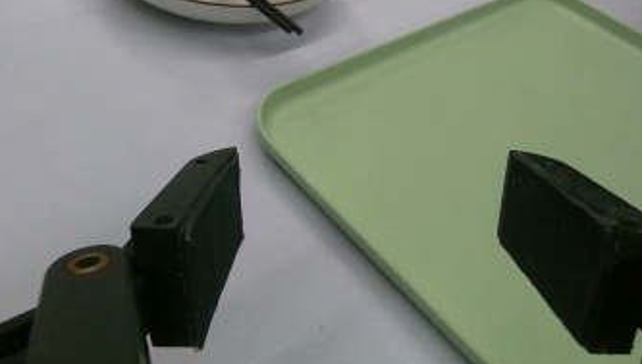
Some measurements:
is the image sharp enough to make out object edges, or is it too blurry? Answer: It's a bit soft and grainy, but the main edges are clear enough to make out.
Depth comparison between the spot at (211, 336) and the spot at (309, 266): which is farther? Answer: Looks like the spot at (309, 266).
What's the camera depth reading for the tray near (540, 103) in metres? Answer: Depth: 0.299 m.
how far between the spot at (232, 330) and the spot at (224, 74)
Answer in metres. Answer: Around 0.159 m.
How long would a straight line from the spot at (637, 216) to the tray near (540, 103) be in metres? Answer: About 0.259 m.
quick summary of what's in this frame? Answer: Two black gripper fingers are over a pale surface with a light green tray on the right and part of a white dish with dark sticks at the top.
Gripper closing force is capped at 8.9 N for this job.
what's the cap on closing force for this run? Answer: The closing force is capped at 8.9 N.
